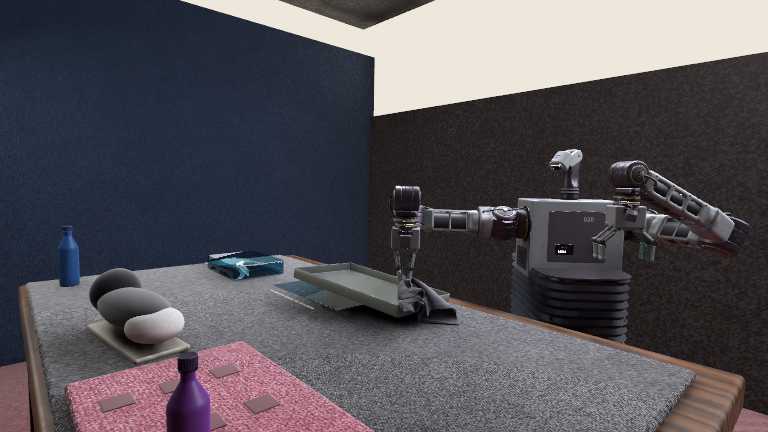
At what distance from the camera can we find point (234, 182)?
3311 mm

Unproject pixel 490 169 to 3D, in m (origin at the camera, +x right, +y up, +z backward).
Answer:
(0.823, 0.359, -3.194)

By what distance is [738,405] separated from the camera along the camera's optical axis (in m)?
0.875

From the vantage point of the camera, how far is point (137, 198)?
112.51 inches

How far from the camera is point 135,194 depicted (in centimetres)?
284.8

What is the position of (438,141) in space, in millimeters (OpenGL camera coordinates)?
(470, 642, -3564)

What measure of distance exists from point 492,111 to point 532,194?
0.718m

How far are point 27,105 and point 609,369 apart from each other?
3.175 metres

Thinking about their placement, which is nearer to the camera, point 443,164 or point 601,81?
point 601,81

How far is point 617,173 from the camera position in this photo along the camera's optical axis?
1100 mm

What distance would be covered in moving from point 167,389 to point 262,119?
9.793 ft

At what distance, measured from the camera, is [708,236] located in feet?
3.840

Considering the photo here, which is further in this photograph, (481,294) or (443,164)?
(443,164)

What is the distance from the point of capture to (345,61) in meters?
3.959

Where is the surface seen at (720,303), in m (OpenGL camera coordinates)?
(1.784, -0.464, -2.191)

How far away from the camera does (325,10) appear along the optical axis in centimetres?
392.0

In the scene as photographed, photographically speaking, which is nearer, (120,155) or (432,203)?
(120,155)

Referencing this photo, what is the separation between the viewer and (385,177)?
4.076 meters

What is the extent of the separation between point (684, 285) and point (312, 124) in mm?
3003

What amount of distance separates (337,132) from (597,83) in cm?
224.2

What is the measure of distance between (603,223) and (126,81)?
2.969 m

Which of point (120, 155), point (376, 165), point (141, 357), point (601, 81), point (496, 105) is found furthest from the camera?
point (376, 165)

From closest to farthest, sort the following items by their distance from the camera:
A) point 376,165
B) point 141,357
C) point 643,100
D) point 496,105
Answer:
point 141,357
point 643,100
point 496,105
point 376,165
